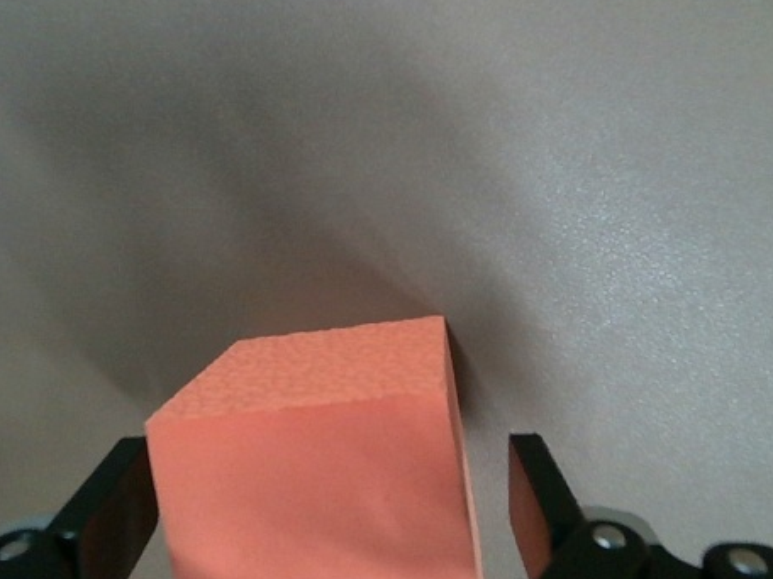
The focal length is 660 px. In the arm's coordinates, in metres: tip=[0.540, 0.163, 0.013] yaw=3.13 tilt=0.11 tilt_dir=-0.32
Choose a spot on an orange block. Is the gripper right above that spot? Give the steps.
Orange block: at (311, 463)
Spot straight below the gripper: (333, 449)
Gap right in the image ≈ 0.004 m
Gap up in the image ≈ 0.019 m, ignoring height (the point only appears below the landing spot because of the viewpoint)
Image right, in the arm's axes = (cos(yaw), sin(yaw)) = (cos(3.13), sin(3.13)) = (-1.000, 0.012)
Image up, in the arm's axes = (-sin(yaw), cos(yaw)) = (-0.012, -1.000)
Move = gap right · image right + gap up · image up = 0.004 · (-1.000, 0.012) + 0.019 · (-0.012, -1.000) = (-0.004, -0.019) m
New position = tip + move = (0.540, 0.163) + (-0.004, -0.019) = (0.536, 0.144) m
Length of the move = √((-0.004)² + (-0.019)²) = 0.019 m
Lined up (within 0.02 m)? 0.019 < 0.02, so yes
